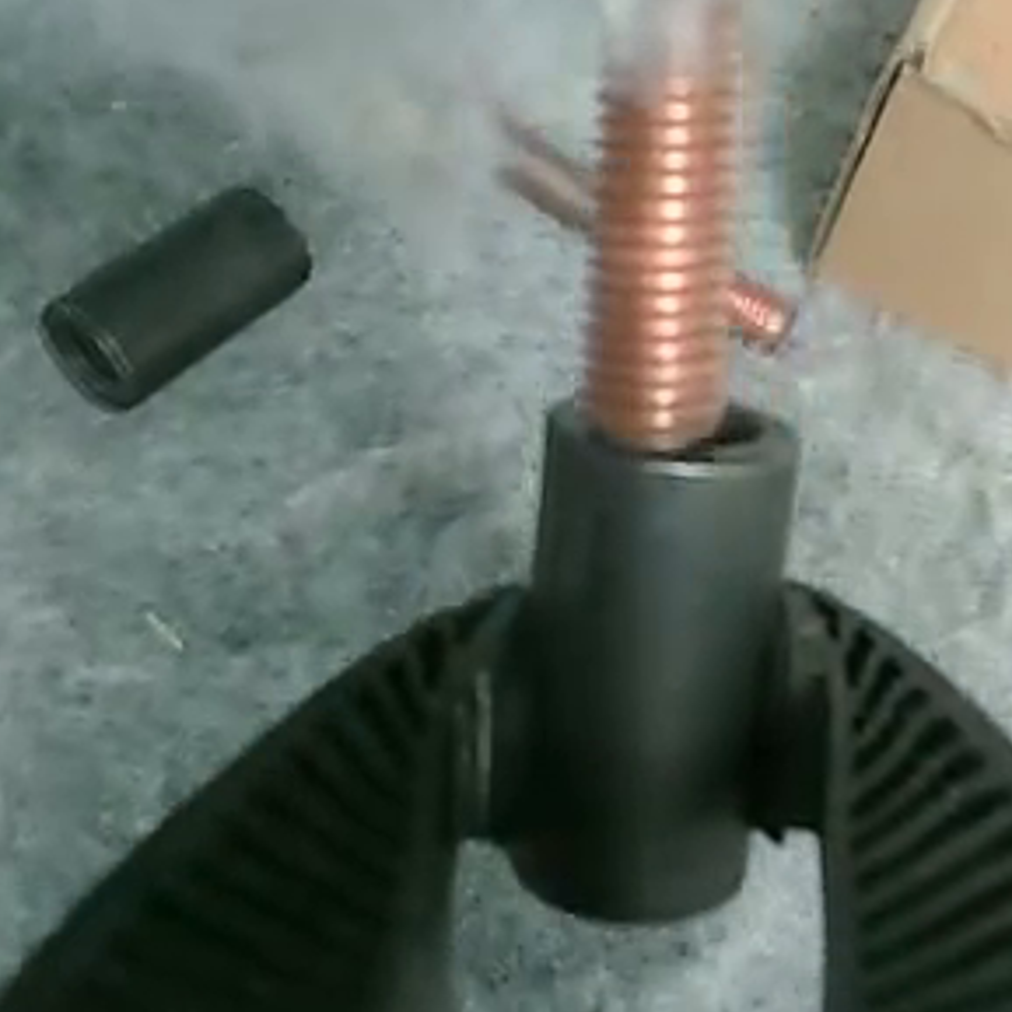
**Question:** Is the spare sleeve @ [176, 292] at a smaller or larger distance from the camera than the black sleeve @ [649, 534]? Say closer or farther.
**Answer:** Farther.

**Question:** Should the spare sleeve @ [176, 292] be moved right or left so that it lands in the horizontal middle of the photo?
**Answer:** Right.

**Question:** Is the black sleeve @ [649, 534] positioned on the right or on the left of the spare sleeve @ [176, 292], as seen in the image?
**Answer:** Right.

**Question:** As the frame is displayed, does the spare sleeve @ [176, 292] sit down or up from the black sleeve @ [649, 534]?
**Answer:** Up.

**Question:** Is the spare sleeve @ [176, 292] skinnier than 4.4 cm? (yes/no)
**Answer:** Yes.

